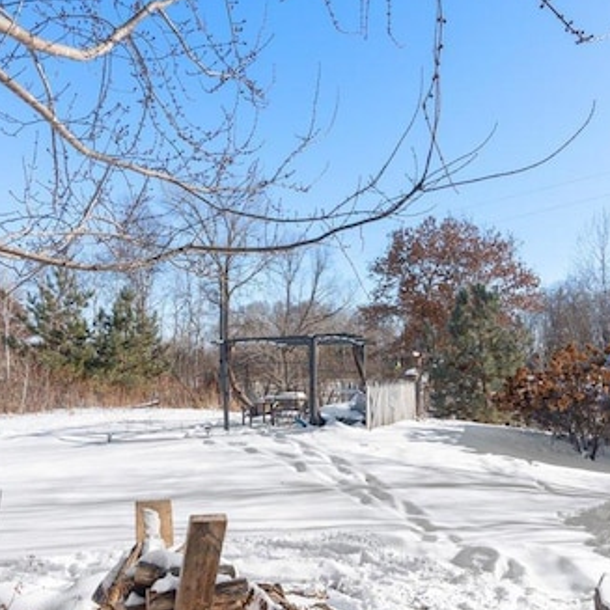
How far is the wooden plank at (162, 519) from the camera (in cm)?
296.7
